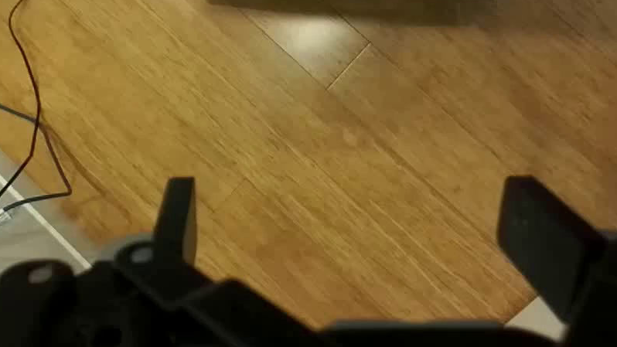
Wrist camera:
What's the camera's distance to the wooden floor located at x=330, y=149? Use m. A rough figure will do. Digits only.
1.3

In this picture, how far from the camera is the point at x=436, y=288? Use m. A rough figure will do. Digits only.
1.3

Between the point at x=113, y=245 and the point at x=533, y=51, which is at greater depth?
point at x=113, y=245

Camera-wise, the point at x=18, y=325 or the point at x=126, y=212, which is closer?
point at x=18, y=325

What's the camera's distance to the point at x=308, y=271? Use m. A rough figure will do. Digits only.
1.3

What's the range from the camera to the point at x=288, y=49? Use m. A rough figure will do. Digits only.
1.2

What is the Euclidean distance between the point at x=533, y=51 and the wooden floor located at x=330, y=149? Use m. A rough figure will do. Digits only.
0.5

